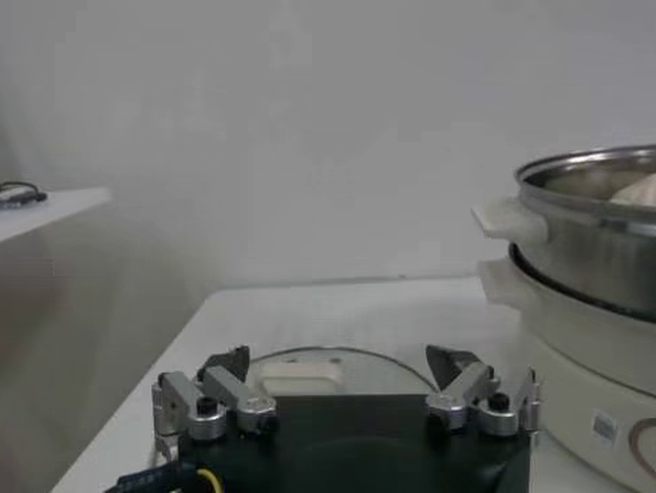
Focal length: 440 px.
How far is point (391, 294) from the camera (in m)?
0.696
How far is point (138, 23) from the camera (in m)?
0.677
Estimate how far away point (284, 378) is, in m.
0.395
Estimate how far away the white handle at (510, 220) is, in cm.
33.3
